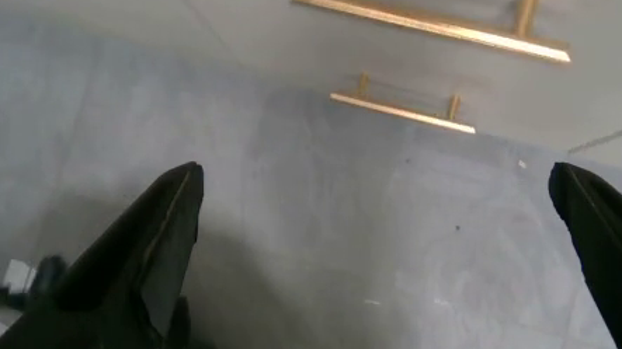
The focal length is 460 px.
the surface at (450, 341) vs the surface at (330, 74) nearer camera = The surface at (330, 74)
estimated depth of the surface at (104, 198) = 707 millimetres
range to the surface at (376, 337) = 630 millimetres
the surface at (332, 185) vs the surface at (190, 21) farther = The surface at (332, 185)
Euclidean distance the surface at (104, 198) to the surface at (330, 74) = 423 millimetres
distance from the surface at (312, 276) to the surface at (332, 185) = 133 millimetres
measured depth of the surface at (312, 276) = 652 millimetres
